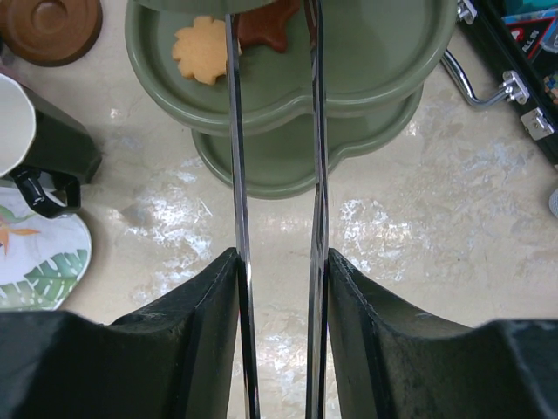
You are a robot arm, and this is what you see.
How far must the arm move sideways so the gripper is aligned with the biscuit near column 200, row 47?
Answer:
Left 53 mm
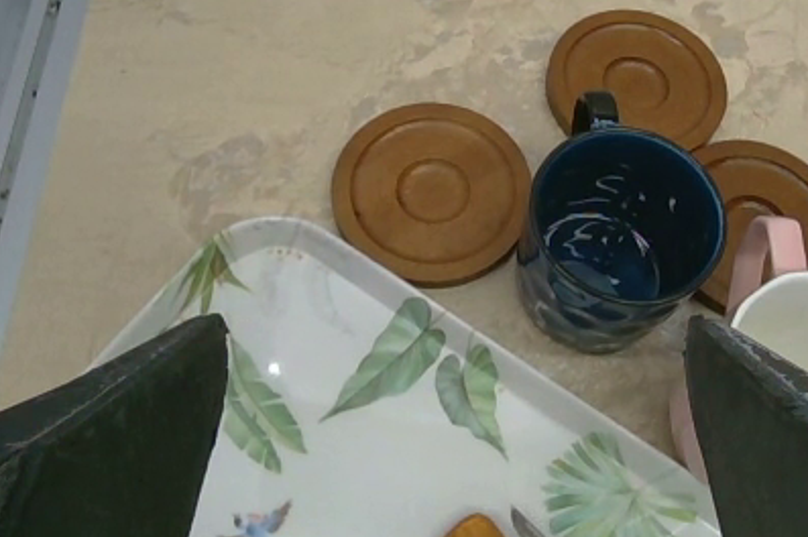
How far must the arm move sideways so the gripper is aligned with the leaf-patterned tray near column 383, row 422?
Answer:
Left 46 mm
